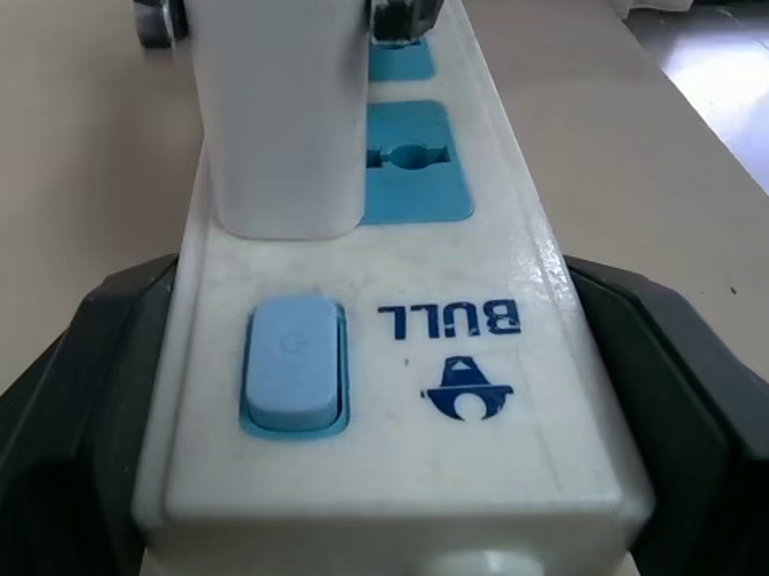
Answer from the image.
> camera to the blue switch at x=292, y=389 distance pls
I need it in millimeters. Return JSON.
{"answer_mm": 72}
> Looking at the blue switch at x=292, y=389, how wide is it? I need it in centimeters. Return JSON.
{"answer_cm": 1.1}
